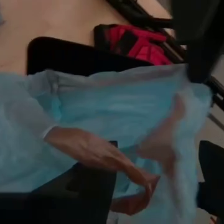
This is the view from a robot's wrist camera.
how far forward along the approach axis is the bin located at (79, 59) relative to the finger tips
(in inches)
Along where the gripper points, the separation between its tips and the bin located at (79, 59) is 6.9 inches.
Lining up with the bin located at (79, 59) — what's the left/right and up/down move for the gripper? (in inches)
The alignment correction needed for the bin located at (79, 59) in the gripper's own frame is 3.7 inches to the left and 1.3 inches up.
